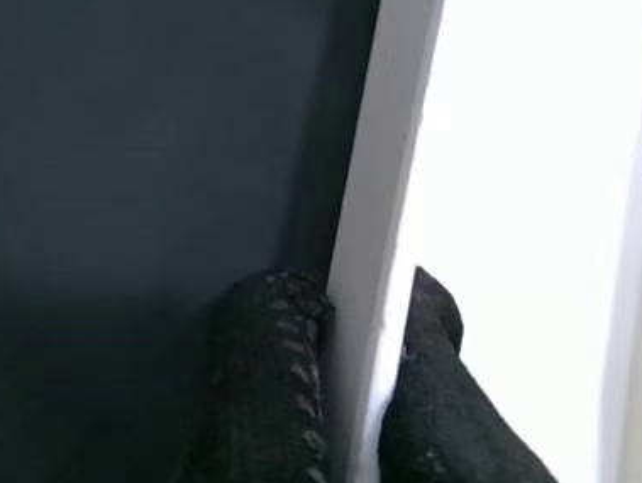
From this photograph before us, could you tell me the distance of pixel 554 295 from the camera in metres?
0.155

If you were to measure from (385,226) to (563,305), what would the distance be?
9.5 cm

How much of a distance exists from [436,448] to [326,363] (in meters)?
0.023

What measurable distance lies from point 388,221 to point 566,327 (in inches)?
3.80

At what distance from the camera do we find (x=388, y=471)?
0.208 ft

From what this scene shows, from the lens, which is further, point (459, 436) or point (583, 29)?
point (583, 29)

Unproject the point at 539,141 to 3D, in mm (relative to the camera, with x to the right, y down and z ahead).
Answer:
(49, -22, 158)

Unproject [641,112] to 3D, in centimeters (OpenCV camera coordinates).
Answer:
(7.9, -3.2, 17.8)

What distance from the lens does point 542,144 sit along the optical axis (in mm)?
158

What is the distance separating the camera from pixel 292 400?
6.2cm

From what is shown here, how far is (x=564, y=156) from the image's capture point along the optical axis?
0.531 ft

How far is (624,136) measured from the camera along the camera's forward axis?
174mm

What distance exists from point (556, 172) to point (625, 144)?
0.026m

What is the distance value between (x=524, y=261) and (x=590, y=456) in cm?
4.8

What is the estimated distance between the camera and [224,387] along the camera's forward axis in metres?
0.063

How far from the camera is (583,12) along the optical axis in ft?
0.562

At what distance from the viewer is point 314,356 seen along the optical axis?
6.9cm

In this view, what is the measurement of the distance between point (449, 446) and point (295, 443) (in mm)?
14

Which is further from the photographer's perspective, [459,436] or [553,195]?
[553,195]

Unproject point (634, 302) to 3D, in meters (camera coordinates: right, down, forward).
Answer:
(0.075, 0.015, 0.171)
